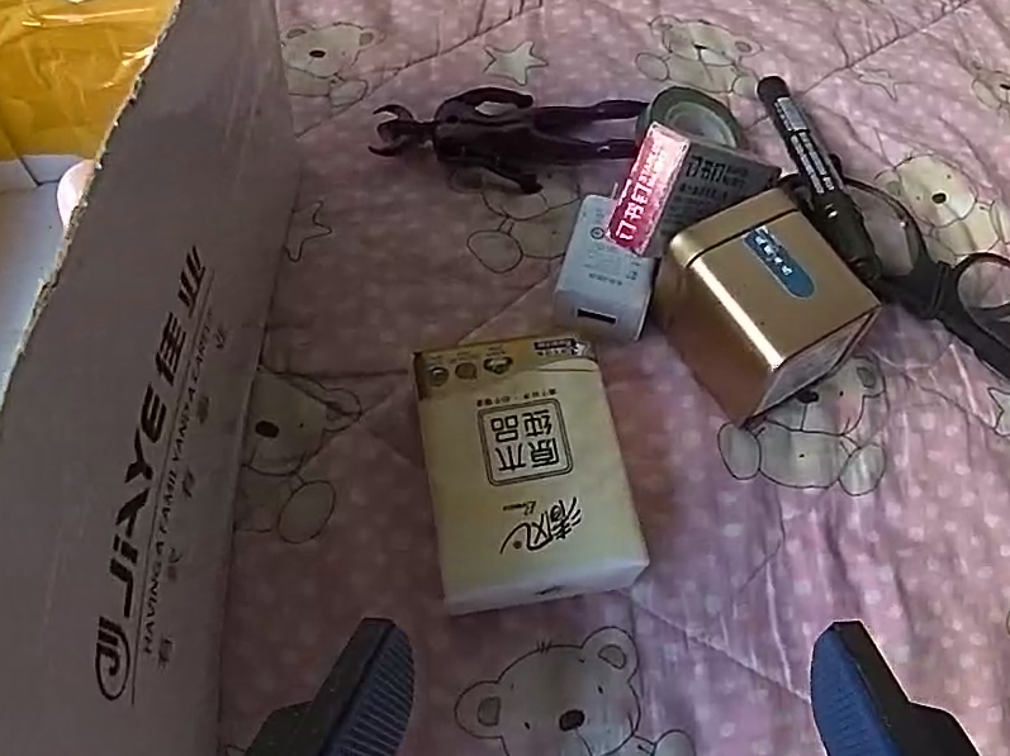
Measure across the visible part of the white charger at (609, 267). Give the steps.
Physical size ~ 3.0 cm
Endpoints: (565, 254), (652, 281)
Size in pixels = sqrt((652 - 565)**2 + (281 - 254)**2) = 91 px
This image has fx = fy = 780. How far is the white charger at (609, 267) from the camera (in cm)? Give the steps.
Depth = focal length * physical size / size in pixels = 780 * 3.0 / 91 = 25.7 cm
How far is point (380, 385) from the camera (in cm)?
23.9
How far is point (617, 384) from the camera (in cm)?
25.0
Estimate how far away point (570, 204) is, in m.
0.279
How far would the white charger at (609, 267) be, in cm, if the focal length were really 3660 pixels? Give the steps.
Depth = focal length * physical size / size in pixels = 3660 * 3.0 / 91 = 120.7 cm
